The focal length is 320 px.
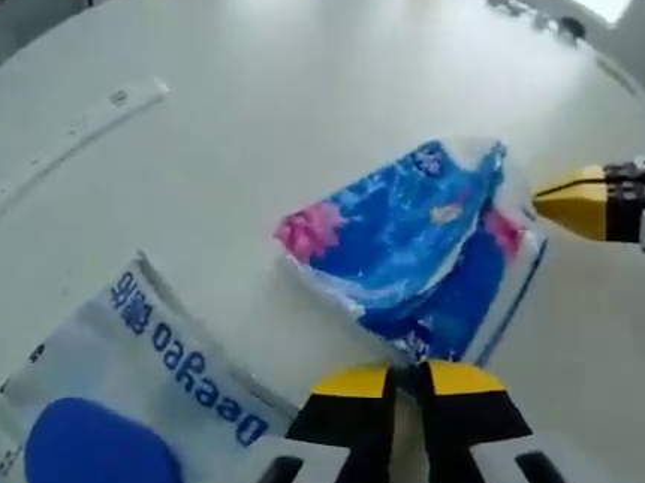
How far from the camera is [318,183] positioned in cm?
18.3

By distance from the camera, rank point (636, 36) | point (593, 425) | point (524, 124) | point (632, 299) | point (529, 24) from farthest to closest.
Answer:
1. point (636, 36)
2. point (529, 24)
3. point (524, 124)
4. point (632, 299)
5. point (593, 425)

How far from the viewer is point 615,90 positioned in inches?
19.05

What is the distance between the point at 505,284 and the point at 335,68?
9.18 inches

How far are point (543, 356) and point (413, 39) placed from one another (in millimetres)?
380

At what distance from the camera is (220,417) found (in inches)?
3.96

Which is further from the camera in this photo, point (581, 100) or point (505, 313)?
point (581, 100)

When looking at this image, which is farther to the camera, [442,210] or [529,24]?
[529,24]

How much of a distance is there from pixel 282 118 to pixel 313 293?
0.426ft

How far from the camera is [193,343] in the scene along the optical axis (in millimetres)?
107

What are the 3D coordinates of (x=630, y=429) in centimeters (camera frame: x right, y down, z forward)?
(18.0, 12.7, 9.9)

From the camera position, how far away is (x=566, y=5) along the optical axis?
1.031 m

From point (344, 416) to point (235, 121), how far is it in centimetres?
19.5

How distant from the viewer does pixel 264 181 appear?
0.180 m

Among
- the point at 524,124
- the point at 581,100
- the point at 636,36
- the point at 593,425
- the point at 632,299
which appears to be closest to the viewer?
the point at 593,425

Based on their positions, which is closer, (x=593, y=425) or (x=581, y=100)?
(x=593, y=425)

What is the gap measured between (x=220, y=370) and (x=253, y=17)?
0.396m

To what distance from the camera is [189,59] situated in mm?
256

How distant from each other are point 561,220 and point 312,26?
34.0 centimetres

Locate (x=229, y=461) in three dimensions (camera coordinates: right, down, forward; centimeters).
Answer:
(-4.0, 8.0, 9.4)

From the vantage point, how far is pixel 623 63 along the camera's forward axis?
3.114 ft

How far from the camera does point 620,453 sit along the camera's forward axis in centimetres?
9.2

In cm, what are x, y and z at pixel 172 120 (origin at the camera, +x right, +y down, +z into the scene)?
(-11.5, -8.4, 20.4)
